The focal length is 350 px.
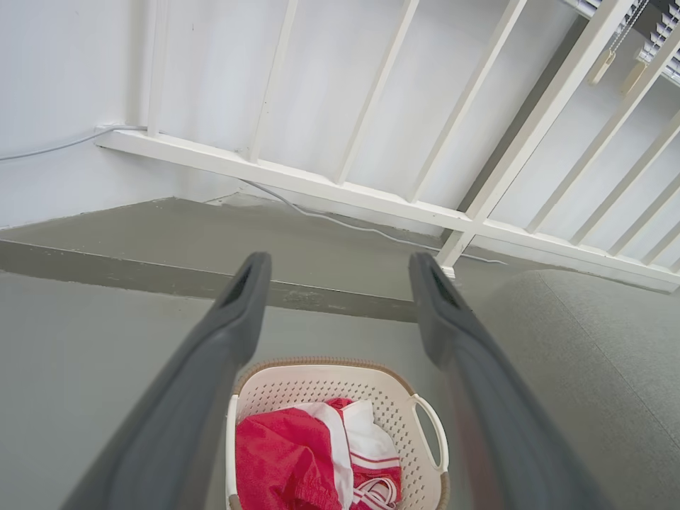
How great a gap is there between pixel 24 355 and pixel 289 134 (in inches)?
28.48

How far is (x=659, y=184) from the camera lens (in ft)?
3.505

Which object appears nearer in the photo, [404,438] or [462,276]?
[404,438]

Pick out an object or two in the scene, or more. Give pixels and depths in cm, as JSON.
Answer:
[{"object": "basket", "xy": [329, 380], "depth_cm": 57.2}]

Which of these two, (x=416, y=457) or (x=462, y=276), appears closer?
(x=416, y=457)

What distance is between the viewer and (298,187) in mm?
746

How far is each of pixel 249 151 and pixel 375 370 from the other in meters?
0.478

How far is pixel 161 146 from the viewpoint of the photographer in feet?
2.092

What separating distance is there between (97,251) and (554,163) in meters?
1.205

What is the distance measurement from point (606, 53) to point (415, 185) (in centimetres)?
51.3

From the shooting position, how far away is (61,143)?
0.557 meters

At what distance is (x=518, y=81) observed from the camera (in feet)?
3.000

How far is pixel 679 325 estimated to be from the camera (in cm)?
58.8

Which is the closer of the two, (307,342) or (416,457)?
(416,457)

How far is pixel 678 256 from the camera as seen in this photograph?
49.60 inches

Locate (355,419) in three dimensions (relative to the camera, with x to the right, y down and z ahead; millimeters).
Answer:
(27, 271, 577)

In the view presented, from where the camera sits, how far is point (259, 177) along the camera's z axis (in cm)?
71.4

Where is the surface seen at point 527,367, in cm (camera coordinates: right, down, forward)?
(31.2, 18.8, 58.5)
